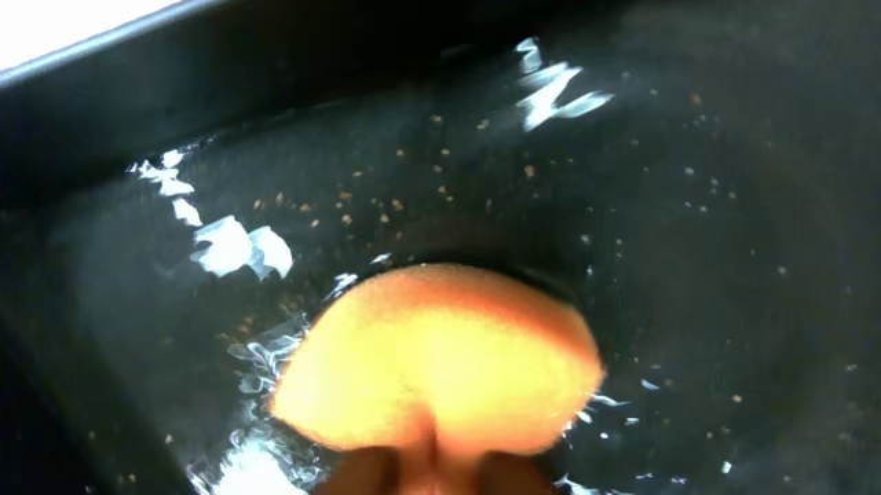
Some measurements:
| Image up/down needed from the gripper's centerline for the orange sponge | up |
